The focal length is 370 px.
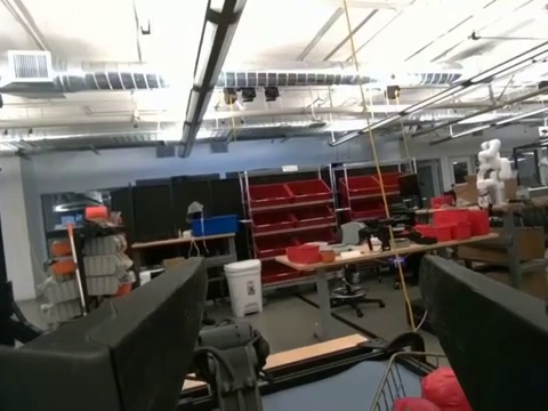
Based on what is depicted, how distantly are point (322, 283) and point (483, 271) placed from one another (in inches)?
65.54

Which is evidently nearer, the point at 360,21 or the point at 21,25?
the point at 21,25

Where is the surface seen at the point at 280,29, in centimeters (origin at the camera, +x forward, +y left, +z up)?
(344.9, -5.9, 164.5)

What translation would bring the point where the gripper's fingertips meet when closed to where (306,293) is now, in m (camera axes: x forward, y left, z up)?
(4.116, -0.361, -0.991)

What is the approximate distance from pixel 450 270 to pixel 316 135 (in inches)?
211.68

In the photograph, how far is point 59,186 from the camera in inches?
189.43

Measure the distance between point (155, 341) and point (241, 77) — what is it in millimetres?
4044

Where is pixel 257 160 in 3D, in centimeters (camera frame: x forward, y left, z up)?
(520.3, 23.1, 63.1)

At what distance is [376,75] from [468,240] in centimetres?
228.4

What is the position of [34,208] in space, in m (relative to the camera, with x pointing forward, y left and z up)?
(4.722, 3.058, -0.037)

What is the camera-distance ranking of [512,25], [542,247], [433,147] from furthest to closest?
1. [433,147]
2. [512,25]
3. [542,247]

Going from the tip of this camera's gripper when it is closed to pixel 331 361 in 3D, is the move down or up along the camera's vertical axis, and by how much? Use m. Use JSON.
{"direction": "down", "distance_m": 0.315}

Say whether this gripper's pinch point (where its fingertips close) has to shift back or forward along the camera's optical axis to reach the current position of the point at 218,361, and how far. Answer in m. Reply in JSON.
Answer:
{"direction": "forward", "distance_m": 0.281}

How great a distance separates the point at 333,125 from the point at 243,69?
1835mm

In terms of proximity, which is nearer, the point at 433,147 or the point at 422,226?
the point at 422,226

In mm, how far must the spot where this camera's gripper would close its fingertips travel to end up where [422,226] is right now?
3042

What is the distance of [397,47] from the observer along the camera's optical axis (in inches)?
159.52

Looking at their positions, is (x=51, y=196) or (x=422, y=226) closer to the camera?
(x=422, y=226)

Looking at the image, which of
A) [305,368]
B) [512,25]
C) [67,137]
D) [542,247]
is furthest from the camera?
[67,137]

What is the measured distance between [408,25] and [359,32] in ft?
1.585

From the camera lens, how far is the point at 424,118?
5.160 m

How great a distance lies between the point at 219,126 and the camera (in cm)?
500.7

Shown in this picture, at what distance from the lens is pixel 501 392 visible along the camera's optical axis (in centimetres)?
7.2

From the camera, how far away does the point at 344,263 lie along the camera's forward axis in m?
2.563

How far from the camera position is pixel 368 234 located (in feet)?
9.526

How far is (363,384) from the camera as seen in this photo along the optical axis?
681 millimetres

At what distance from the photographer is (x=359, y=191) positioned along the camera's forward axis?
15.313 ft
